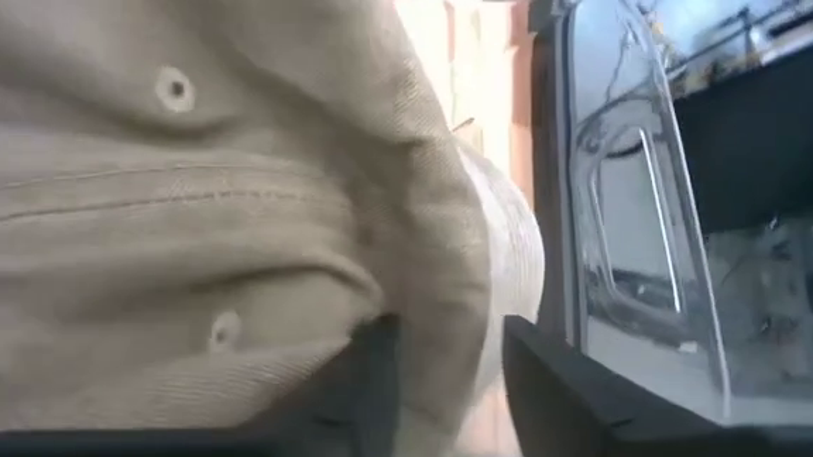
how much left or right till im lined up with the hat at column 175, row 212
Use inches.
Left by 2.4 inches.
